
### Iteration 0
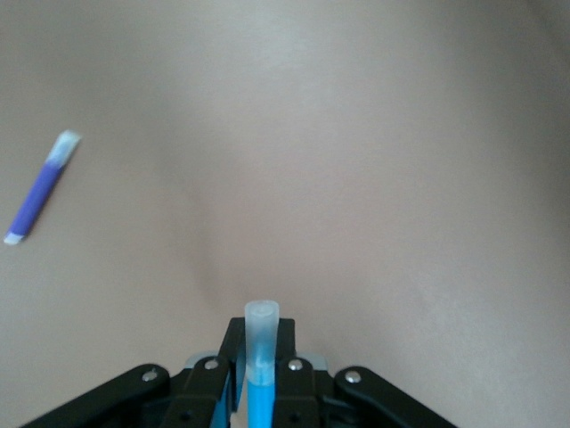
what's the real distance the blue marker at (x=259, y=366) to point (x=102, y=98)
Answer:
~33.3 cm
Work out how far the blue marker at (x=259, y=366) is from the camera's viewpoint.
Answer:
~14.9 cm
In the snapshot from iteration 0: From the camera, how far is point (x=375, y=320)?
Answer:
~34.1 cm

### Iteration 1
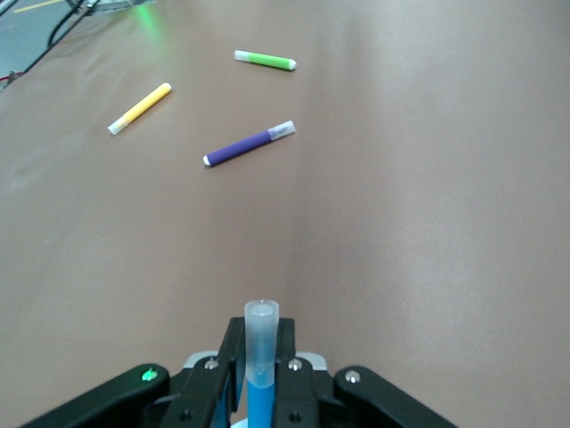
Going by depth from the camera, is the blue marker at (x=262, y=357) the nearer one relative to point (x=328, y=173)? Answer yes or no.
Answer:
yes
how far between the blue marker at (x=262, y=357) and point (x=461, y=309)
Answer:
~21.7 cm
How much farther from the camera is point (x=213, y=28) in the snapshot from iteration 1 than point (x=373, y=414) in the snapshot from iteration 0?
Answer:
62.0 cm
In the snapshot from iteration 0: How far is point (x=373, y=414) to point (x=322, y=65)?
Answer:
~31.2 cm

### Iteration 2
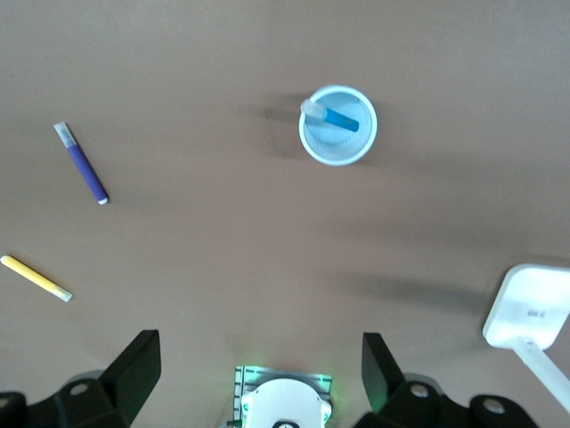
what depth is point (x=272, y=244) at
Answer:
~57.3 cm
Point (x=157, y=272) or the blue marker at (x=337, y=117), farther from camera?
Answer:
point (x=157, y=272)
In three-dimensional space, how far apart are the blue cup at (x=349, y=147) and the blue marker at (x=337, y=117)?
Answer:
~4.5 cm
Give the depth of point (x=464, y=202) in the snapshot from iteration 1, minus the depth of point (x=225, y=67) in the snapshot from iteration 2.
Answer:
-12.1 cm
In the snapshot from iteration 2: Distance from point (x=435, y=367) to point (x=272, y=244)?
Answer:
~40.2 cm
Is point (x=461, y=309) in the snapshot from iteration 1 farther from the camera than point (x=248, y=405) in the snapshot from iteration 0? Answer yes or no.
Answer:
yes
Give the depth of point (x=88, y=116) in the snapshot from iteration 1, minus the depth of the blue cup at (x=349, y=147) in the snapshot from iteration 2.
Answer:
18.8 cm
